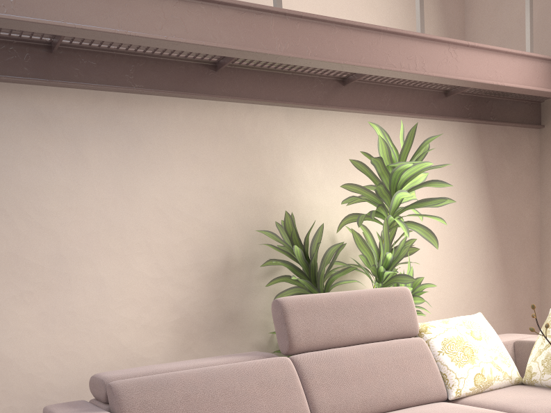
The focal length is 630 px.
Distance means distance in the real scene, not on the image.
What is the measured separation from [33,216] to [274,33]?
1.43 metres

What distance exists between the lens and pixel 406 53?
11.7 ft

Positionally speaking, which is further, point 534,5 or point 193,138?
point 534,5

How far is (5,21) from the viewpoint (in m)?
2.57

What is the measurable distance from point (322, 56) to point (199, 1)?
0.64 meters

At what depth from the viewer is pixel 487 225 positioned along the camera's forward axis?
15.7 ft

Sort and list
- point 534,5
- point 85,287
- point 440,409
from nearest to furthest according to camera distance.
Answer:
point 440,409
point 85,287
point 534,5

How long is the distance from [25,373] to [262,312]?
1.38 metres

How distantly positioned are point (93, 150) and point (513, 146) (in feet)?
10.4

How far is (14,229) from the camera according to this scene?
3.12 m

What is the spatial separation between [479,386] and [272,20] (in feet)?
6.46

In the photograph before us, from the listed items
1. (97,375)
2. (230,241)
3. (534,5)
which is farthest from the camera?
(534,5)

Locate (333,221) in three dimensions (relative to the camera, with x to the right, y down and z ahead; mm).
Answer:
(364, 93, 4081)

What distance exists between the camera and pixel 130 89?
3481 millimetres

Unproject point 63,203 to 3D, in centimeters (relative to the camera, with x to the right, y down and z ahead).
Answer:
(-105, -1, 326)

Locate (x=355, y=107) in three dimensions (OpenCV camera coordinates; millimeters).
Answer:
(500, -591, 4215)

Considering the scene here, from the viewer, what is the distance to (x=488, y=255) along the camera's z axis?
15.6ft

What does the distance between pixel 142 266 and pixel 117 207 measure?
33 cm

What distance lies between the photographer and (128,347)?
3.31 meters

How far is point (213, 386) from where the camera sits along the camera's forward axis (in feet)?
7.93

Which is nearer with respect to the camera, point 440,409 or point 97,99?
point 440,409

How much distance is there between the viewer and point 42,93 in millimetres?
3298

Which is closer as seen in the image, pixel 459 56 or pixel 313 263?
pixel 313 263
